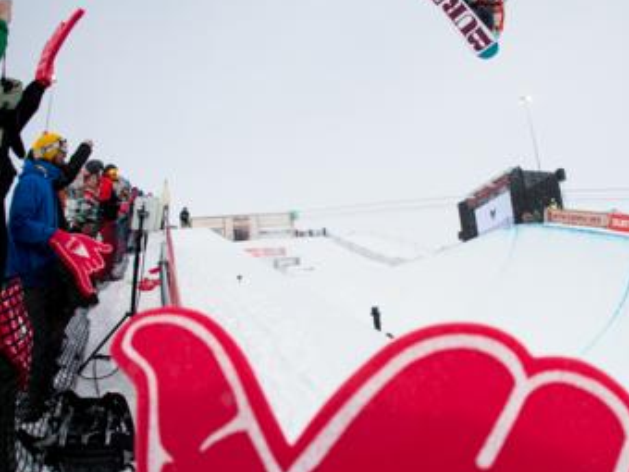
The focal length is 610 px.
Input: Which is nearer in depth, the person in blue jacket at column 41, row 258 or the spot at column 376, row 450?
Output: The spot at column 376, row 450
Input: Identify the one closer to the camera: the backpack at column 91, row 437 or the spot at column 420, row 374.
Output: The spot at column 420, row 374
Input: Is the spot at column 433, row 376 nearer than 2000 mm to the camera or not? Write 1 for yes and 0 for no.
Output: 1
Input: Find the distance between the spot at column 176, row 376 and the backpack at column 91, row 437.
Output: 2055 mm
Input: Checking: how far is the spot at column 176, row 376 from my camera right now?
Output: 1153 mm
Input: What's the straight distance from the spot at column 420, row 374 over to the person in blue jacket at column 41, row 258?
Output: 2687 mm
